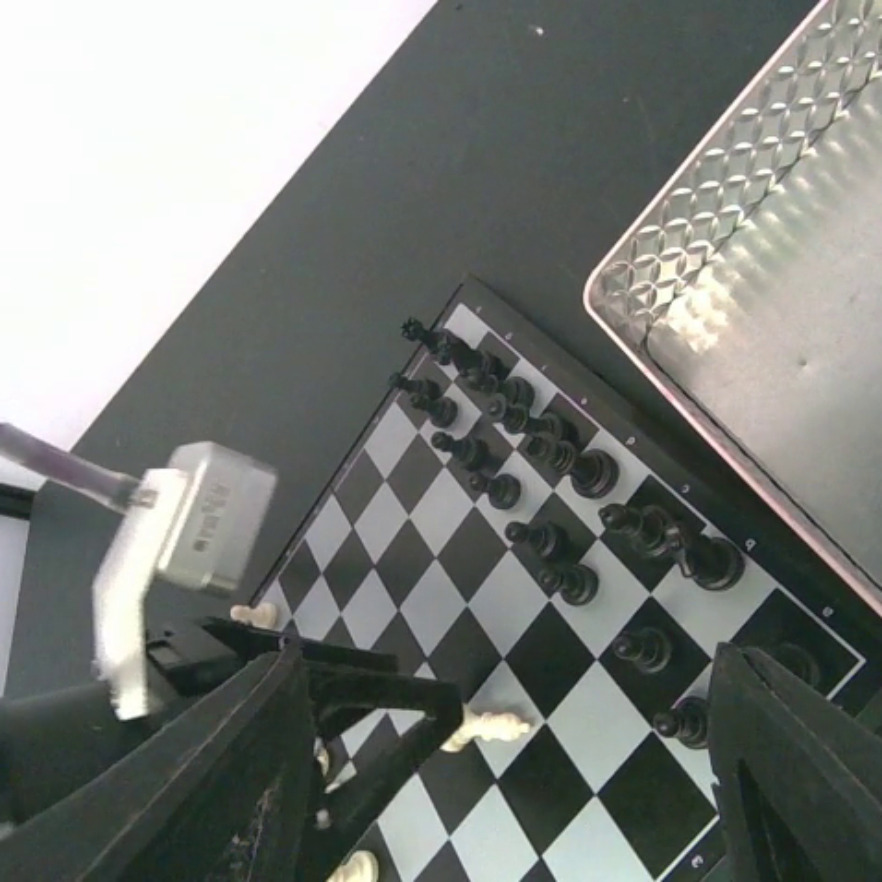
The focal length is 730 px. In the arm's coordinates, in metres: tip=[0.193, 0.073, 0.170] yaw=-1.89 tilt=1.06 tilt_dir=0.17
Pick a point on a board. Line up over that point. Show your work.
Board: pixel (399, 567)
Spot straight below the gripper: (871, 733)
Offset right in the picture ≈ -0.194 m
Offset up in the picture ≈ 0.079 m
Picture right, in the arm's axes = (cos(yaw), sin(yaw)) = (cos(-1.89), sin(-1.89)) = (-0.314, -0.949)
Picture up, in the arm's axes = (-sin(yaw), cos(yaw)) = (0.949, -0.314)
Move = offset right × picture right + offset up × picture up = -0.194 × (-0.314, -0.949) + 0.079 × (0.949, -0.314) = (0.136, 0.159) m
New position = tip + move = (0.193, 0.073) + (0.136, 0.159) = (0.329, 0.232) m
Distance to move = √(0.136² + 0.159²) = 0.209 m
Lined up to begin with (within 0.02 m)? 0.209 ≥ 0.02, so no
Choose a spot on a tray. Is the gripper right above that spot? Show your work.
Tray: pixel (847, 290)
Spot straight below the gripper: (871, 733)
Offset right in the picture ≈ 0.021 m (measured in the arm's xy plane; from this camera angle, the point appears left of the landing spot)
Offset up in the picture ≈ 0.143 m
Picture right, in the arm's axes = (cos(yaw), sin(yaw)) = (cos(-1.89), sin(-1.89)) = (-0.314, -0.949)
Picture up, in the arm's axes = (-sin(yaw), cos(yaw)) = (0.949, -0.314)
Move = offset right × picture right + offset up × picture up = 0.021 × (-0.314, -0.949) + 0.143 × (0.949, -0.314) = (0.129, -0.065) m
New position = tip + move = (0.193, 0.073) + (0.129, -0.065) = (0.322, 0.008) m
Distance to move = √(0.129² + (-0.065)²) = 0.144 m
Lined up (within 0.02 m)? 0.144 ≥ 0.02, so no
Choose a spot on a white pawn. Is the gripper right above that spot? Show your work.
White pawn: pixel (264, 613)
Spot straight below the gripper: (871, 733)
Offset right in the picture ≈ -0.301 m
Offset up in the picture ≈ 0.070 m
Picture right, in the arm's axes = (cos(yaw), sin(yaw)) = (cos(-1.89), sin(-1.89)) = (-0.314, -0.949)
Picture up, in the arm's axes = (-sin(yaw), cos(yaw)) = (0.949, -0.314)
Move = offset right × picture right + offset up × picture up = -0.301 × (-0.314, -0.949) + 0.070 × (0.949, -0.314) = (0.161, 0.264) m
New position = tip + move = (0.193, 0.073) + (0.161, 0.264) = (0.354, 0.337) m
Distance to move = √(0.161² + 0.264²) = 0.309 m
Lined up (within 0.02 m)? 0.309 ≥ 0.02, so no
